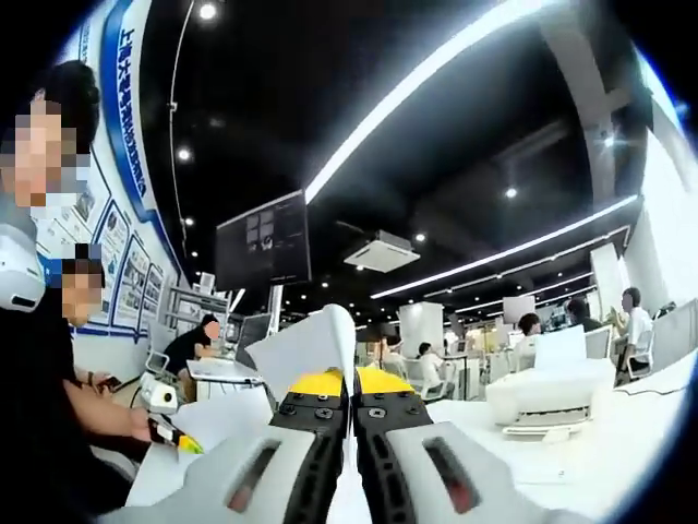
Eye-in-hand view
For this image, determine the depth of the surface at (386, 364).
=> Approximately 3306 mm
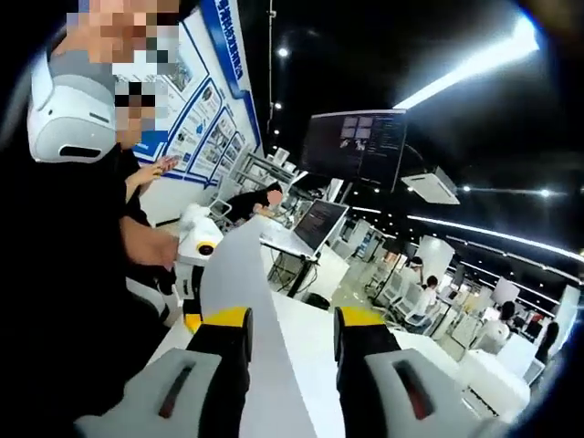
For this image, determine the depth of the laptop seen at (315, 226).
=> Approximately 860 mm
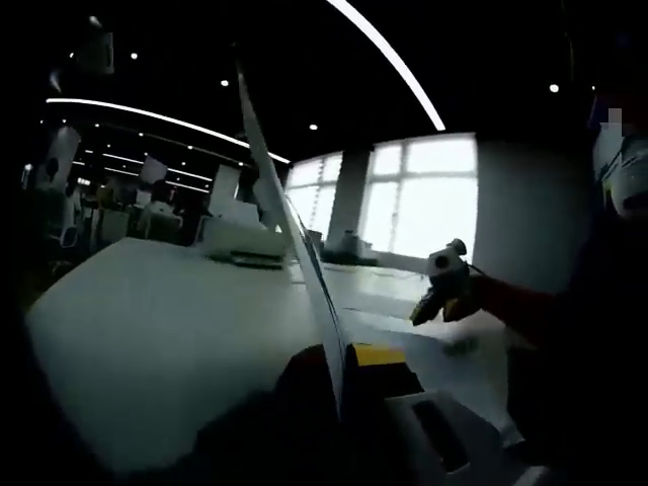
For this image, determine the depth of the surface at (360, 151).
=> Approximately 3440 mm
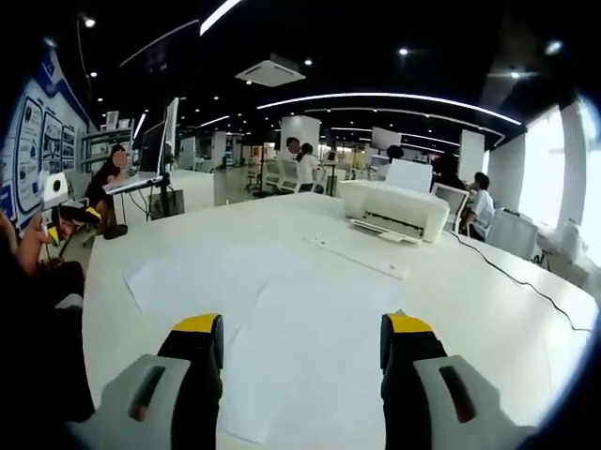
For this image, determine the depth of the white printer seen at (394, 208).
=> Approximately 650 mm
